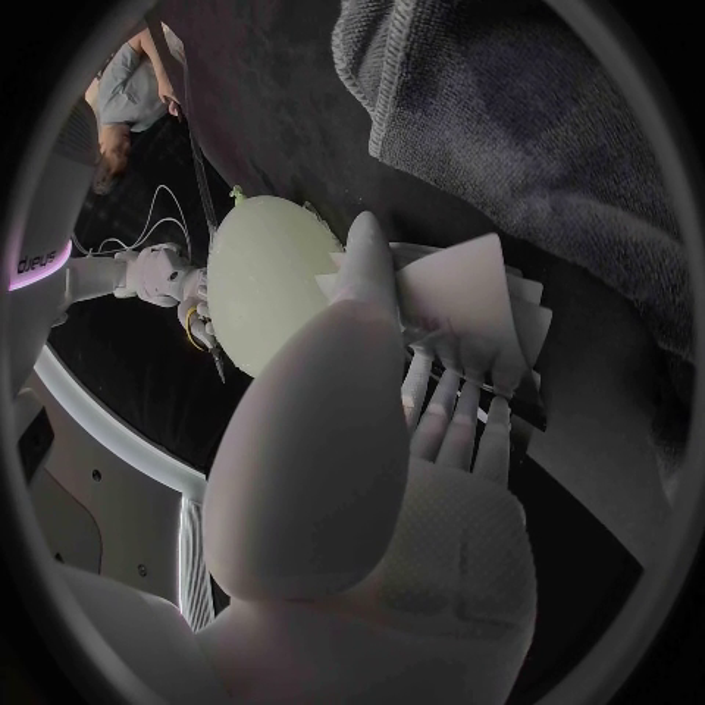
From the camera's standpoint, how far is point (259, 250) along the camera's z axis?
0.548 ft

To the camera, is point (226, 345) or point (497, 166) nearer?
point (497, 166)

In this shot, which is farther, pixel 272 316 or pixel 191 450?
pixel 191 450

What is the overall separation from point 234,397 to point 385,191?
150.3 cm

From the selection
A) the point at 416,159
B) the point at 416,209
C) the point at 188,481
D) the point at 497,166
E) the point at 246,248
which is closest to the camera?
the point at 497,166

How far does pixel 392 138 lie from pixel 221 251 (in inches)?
7.05

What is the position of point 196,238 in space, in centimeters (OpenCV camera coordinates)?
(-88.2, -51.0, 84.6)

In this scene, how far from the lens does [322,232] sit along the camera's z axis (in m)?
0.204

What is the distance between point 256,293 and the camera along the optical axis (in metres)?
0.172

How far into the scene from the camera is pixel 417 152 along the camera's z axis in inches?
2.55

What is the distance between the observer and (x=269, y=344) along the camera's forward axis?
18.7 centimetres

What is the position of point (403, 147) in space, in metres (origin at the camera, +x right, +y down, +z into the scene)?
(0.021, -0.071, 0.068)

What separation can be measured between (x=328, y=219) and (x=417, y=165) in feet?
0.557

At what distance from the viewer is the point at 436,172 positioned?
0.213 ft

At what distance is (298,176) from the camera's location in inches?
7.33

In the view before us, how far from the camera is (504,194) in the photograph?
50mm

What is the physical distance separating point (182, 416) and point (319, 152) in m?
1.609

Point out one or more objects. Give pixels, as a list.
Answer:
- packet [470, 301]
